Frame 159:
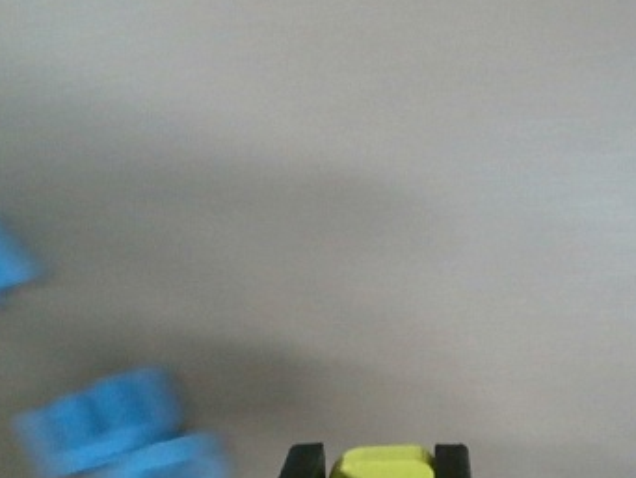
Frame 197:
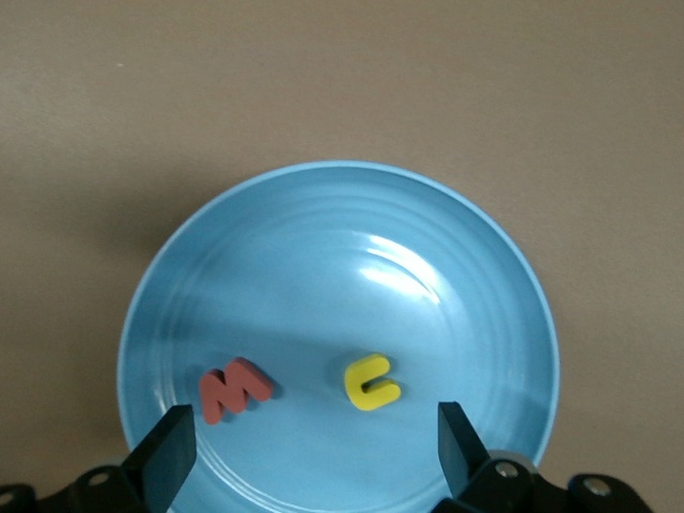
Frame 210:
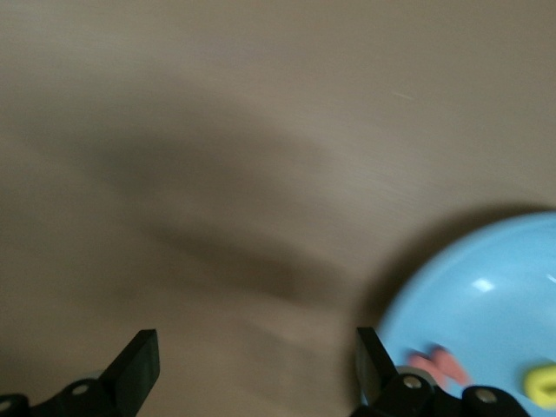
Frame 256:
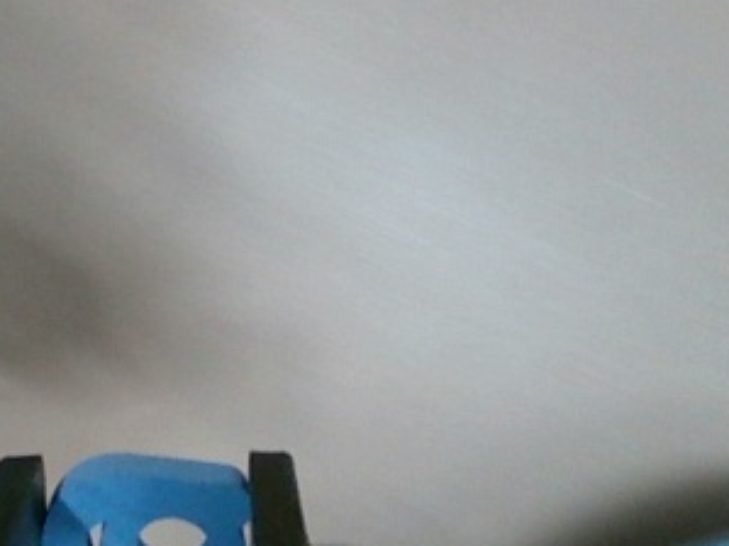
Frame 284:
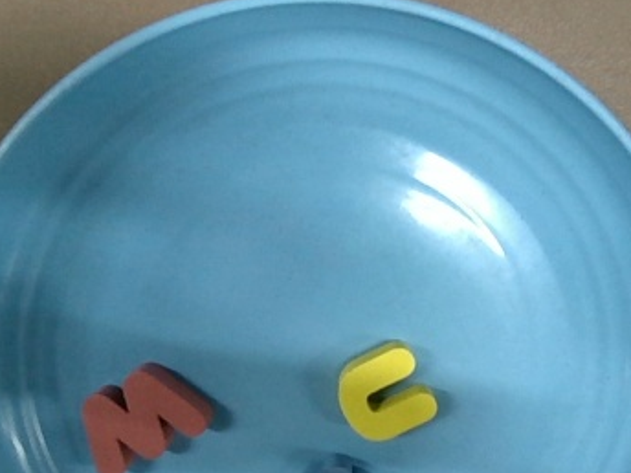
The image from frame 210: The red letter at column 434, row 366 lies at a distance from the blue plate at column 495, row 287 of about 5.9 cm.
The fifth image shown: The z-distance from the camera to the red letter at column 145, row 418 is 19.5 cm.
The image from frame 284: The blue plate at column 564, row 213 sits 18.4 cm from the camera.
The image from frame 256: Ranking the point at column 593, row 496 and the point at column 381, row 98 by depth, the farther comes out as the point at column 593, row 496.
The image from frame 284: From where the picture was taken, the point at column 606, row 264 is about 18.3 cm away.
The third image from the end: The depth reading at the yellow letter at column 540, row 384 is 19.9 cm.
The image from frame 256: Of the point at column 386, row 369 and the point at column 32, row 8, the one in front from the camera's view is the point at column 32, row 8.
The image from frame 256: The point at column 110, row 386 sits 22.0 cm from the camera.
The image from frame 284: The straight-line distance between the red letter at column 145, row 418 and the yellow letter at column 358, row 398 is 5.8 cm.
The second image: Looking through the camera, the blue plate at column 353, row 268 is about 20.1 cm away.
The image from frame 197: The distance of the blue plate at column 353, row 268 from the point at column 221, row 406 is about 9.2 cm.
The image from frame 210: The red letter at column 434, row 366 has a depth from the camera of 19.9 cm.
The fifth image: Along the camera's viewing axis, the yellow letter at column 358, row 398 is 19.0 cm out.
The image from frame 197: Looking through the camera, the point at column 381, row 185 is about 18.5 cm away.
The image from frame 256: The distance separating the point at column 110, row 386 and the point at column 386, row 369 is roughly 6.6 cm.
